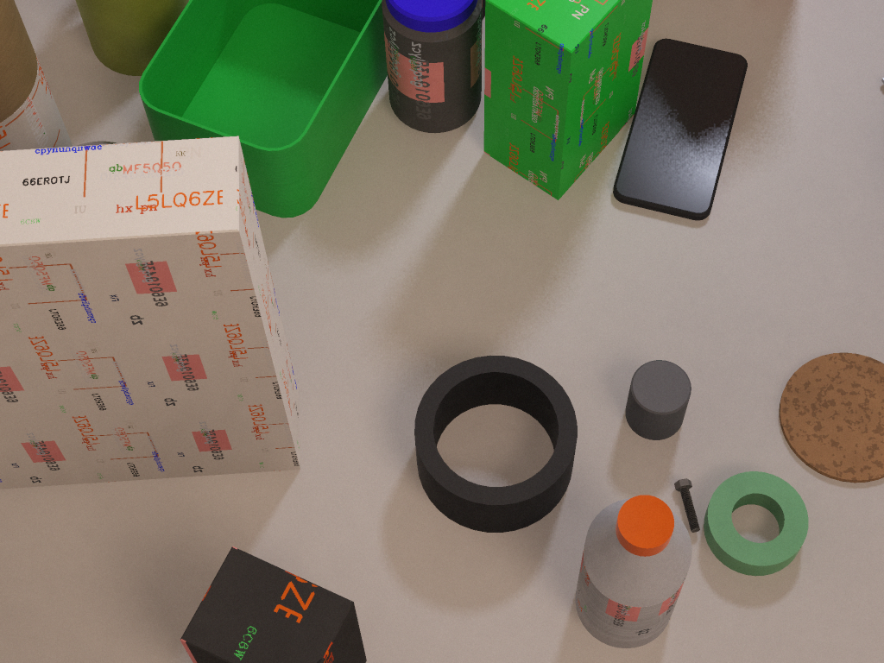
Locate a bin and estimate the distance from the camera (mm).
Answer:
(270,87), 1138 mm

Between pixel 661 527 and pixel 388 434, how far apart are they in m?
0.23

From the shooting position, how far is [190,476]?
100.6 cm

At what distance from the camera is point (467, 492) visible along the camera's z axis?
94.7 centimetres

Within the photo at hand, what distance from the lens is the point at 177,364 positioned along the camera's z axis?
864 millimetres

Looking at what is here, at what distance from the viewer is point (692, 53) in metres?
1.14

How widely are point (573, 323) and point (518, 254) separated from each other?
6.4 centimetres

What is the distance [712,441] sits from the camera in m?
1.01

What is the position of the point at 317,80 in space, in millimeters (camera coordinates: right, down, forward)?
(-89, -180, 1140)

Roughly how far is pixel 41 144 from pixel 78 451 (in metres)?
0.19

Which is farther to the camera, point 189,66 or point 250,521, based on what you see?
point 189,66

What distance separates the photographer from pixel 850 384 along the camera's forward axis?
1.02m

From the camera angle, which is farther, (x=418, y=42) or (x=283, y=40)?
(x=283, y=40)

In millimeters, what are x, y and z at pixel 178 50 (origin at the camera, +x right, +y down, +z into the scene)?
(-179, -191, 1082)

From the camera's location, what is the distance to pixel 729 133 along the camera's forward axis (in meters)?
1.11

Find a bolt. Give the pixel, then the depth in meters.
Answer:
(688, 502), 0.985 meters

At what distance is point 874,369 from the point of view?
3.371 feet

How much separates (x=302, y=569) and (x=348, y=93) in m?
0.32

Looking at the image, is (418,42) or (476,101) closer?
(418,42)
